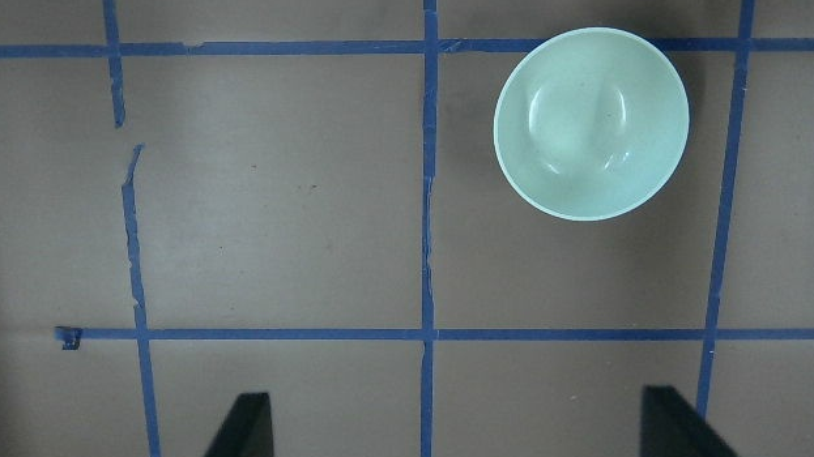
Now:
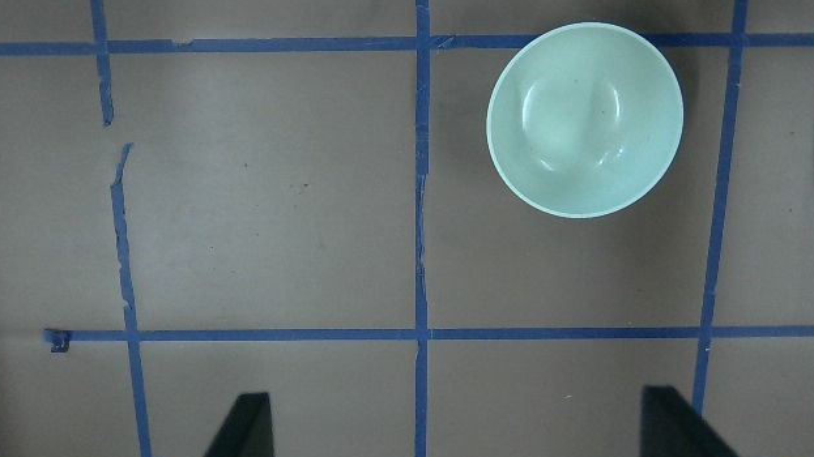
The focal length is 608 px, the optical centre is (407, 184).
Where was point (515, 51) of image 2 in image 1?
[522, 55]
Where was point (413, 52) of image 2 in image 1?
[421, 56]
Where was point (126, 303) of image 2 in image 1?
[136, 302]
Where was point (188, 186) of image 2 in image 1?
[198, 186]
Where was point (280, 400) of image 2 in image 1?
[287, 399]
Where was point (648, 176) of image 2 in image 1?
[654, 180]
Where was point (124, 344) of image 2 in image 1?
[134, 342]
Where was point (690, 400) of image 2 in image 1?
[693, 401]
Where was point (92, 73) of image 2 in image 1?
[104, 75]
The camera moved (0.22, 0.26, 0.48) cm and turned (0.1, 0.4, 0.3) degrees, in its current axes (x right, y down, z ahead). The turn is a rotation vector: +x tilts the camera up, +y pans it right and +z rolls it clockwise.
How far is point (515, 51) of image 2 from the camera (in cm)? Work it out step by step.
Same point in image 1: (522, 55)
Lens distortion: small
Corrected for the turn = (522, 55) rotated by (-0.1, -0.4, -0.3) degrees = (517, 56)
Parallax in y = 56 - 51 = 5 px, too small to triangulate
Depth ≈ 46.6 cm
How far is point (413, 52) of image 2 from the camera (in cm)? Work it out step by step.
Same point in image 1: (421, 56)
Lens distortion: small
Corrected for the turn = (421, 56) rotated by (-0.1, -0.4, -0.3) degrees = (416, 57)
Parallax in y = 57 - 52 = 5 px, too small to triangulate
Depth ≈ 46.7 cm
